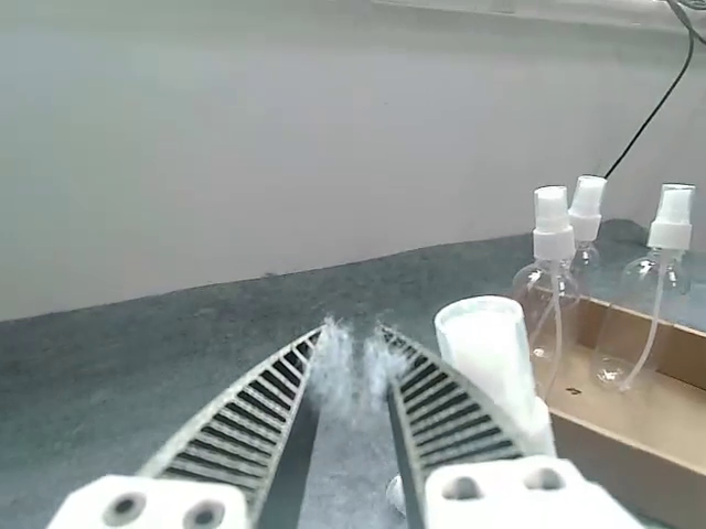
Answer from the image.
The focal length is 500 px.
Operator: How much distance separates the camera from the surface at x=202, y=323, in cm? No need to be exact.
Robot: About 41 cm
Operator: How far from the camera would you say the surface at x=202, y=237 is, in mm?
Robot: About 428 mm
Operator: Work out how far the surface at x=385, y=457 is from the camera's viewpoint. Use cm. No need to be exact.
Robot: About 30 cm
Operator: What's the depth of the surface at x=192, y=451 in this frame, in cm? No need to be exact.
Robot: About 9 cm
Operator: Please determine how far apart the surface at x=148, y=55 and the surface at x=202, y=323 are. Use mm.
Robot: About 206 mm
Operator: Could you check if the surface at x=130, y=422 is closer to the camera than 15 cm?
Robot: No
